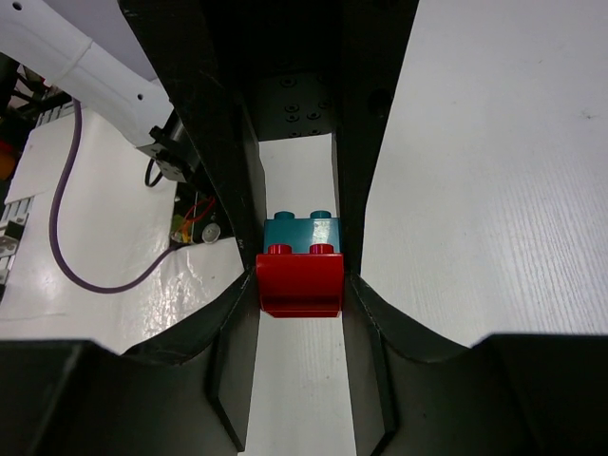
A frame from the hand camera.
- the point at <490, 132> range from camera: 0.428 meters.
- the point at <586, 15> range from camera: 0.441 meters.
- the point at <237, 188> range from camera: 0.138 meters.
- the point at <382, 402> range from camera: 0.067 meters.
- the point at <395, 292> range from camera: 0.397 meters.
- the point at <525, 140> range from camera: 0.409 meters.
